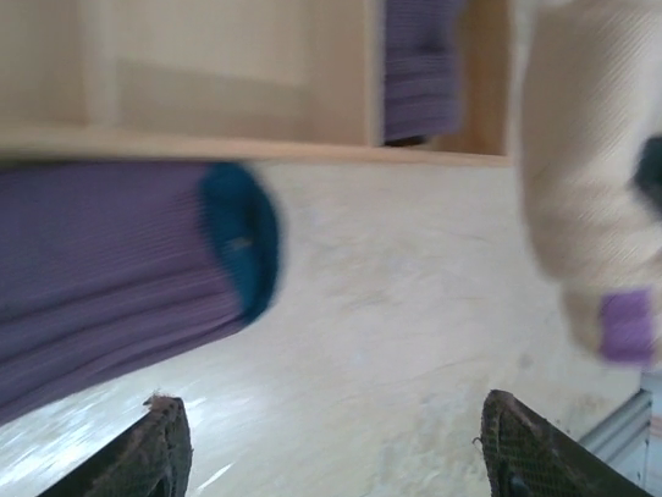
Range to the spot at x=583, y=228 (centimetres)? 13.5 centimetres
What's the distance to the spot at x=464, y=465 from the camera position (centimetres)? 36.5 centimetres
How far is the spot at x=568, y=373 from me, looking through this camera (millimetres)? 478 millimetres
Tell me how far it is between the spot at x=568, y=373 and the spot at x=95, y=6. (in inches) 19.5 inches
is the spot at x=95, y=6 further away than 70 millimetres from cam Yes
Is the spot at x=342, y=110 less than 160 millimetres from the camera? No
